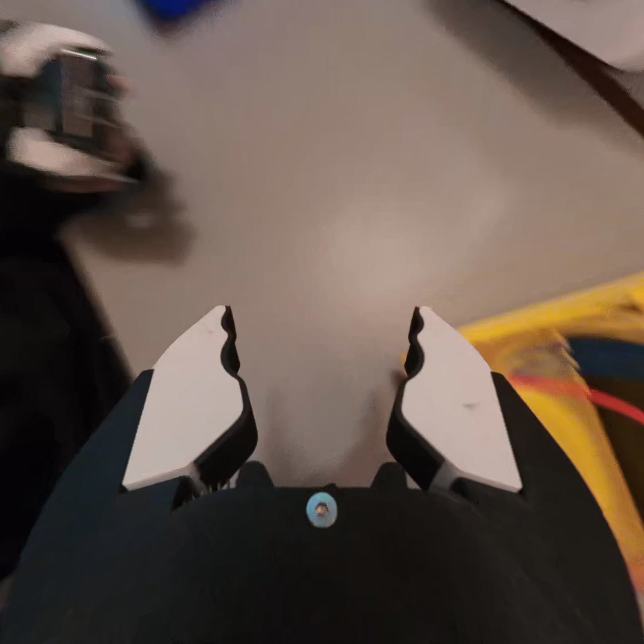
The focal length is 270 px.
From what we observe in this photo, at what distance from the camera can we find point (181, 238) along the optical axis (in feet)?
1.033

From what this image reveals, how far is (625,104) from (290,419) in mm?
464

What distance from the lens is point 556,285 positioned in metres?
0.260

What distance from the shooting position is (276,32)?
0.333m

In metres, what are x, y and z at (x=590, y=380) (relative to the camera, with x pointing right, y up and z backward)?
(0.230, -0.050, -0.231)

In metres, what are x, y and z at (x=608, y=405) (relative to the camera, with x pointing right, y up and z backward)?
(0.234, -0.068, -0.220)

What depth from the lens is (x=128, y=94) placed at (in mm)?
349

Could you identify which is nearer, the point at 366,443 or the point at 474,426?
the point at 474,426

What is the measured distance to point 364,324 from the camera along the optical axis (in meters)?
0.278

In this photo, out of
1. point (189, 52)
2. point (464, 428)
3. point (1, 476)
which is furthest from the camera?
point (189, 52)

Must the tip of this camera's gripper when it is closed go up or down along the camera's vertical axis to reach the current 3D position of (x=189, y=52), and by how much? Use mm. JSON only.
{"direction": "up", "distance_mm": 336}

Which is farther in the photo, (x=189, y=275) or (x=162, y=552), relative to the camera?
(x=189, y=275)

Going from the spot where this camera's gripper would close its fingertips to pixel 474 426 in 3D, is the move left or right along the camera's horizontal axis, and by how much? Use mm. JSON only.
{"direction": "right", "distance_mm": 39}

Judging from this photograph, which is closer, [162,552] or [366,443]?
[162,552]

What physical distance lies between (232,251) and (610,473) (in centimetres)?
41.1

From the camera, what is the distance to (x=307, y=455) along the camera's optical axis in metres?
0.268

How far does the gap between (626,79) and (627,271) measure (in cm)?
20.2

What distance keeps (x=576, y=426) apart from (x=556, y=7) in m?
0.433

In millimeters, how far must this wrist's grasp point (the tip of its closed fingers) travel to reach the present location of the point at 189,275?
228

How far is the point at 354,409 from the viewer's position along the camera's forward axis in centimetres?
26.8

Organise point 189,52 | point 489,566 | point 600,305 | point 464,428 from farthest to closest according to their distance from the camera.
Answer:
point 189,52
point 600,305
point 464,428
point 489,566

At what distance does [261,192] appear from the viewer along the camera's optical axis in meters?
0.310

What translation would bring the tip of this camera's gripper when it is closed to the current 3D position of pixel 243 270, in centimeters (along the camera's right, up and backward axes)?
(-8.8, 4.9, -15.6)

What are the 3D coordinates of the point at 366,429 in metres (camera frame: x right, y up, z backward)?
(0.043, -0.105, -0.264)

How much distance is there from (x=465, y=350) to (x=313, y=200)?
25.9cm

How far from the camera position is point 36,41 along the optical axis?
0.191 meters
